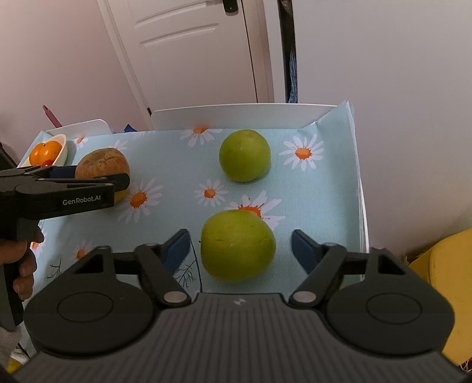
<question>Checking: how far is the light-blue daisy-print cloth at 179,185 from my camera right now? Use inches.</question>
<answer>9.9 inches</answer>
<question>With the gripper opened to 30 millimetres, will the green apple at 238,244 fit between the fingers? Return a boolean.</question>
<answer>False</answer>
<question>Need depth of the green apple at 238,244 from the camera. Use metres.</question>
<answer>0.140 metres</answer>
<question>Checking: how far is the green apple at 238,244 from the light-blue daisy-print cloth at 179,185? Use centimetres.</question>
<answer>13.5 centimetres</answer>
